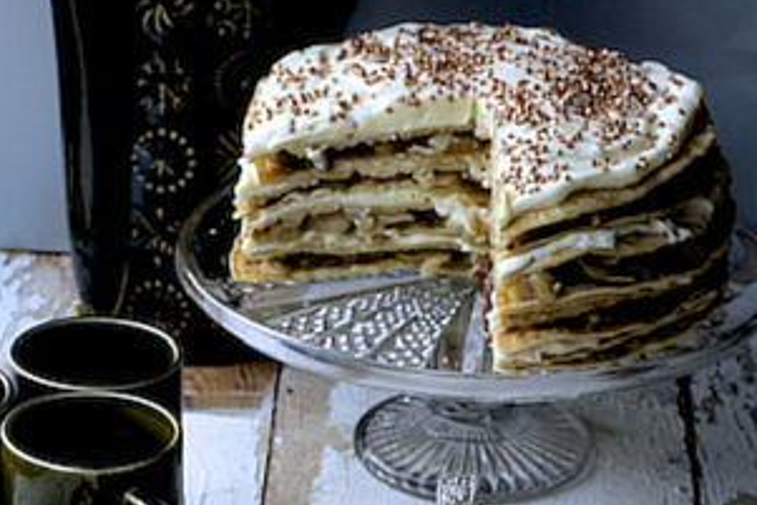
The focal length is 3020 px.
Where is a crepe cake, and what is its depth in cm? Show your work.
Position in the image: (494, 184)
Edge pixels: (247, 129), (730, 234)
Size in pixels = √((730 − 247)² + (234 − 129)²) = 494 px
True size ≈ 19.6 cm
Depth = focal length × true size / size in pixels = 3020 × 19.6 / 494 = 119.8 cm
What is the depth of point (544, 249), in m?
1.15
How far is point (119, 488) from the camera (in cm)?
105.3
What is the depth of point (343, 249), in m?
1.23
